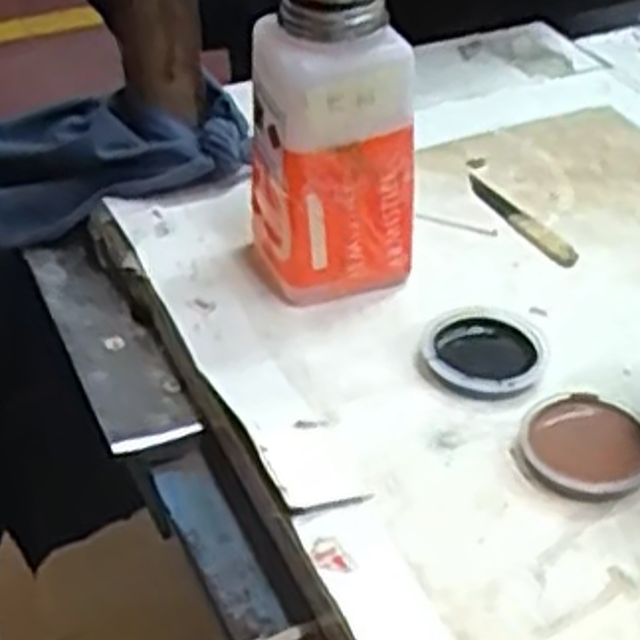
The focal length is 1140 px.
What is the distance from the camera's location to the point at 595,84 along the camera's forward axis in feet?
2.01

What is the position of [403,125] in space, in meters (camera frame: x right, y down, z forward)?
(0.031, -0.072, 0.420)

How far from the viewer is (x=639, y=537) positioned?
0.36m

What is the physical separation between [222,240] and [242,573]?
152mm

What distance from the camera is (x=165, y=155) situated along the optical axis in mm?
504

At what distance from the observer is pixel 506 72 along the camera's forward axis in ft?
2.03

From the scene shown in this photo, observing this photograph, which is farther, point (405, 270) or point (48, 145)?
point (48, 145)

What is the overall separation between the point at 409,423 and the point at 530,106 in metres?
0.25

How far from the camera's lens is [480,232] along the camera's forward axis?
1.642 feet

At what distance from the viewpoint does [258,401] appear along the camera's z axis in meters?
0.41

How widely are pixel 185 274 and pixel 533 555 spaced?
7.52 inches

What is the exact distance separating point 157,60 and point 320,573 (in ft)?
0.84

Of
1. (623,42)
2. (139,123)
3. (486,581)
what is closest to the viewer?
(486,581)

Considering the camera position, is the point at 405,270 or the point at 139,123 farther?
the point at 139,123

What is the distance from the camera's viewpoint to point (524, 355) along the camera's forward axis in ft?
1.38

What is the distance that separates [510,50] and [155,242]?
26.1 centimetres

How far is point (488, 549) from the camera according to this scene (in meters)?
0.36

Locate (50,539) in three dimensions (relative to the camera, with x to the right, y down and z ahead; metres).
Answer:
(-0.187, 0.152, 0.809)

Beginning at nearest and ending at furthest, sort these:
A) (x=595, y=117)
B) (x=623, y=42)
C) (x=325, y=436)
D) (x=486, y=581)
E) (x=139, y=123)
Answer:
(x=486, y=581), (x=325, y=436), (x=139, y=123), (x=595, y=117), (x=623, y=42)

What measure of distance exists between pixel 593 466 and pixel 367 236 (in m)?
0.13

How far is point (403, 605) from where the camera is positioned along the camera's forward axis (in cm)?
34.3

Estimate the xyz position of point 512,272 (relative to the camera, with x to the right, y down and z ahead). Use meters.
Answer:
(0.081, -0.020, 0.477)

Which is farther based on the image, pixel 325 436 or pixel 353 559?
pixel 325 436
